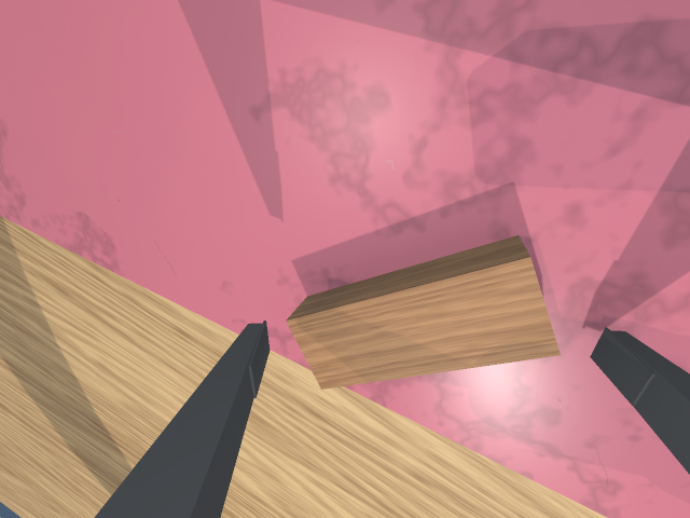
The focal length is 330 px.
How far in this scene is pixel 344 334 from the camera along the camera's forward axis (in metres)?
0.122

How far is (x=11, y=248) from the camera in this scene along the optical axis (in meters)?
0.206

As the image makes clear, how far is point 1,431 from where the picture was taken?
319 millimetres

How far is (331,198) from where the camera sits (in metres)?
0.127

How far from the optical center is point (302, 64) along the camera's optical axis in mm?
112

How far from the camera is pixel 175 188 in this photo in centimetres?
14.8

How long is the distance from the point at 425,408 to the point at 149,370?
171mm

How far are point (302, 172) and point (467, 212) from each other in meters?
0.063

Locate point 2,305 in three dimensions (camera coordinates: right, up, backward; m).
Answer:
(-0.244, -0.033, -0.234)

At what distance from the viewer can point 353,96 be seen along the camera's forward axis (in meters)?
0.111

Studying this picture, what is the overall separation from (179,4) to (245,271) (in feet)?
0.341

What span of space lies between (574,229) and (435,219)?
0.043 m

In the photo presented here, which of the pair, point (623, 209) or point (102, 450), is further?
point (102, 450)

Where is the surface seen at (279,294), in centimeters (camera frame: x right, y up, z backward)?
(-3.0, -1.6, -15.1)

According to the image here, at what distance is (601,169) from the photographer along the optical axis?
0.320 feet

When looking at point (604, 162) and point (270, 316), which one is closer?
point (604, 162)

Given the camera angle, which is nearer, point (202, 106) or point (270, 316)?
point (202, 106)
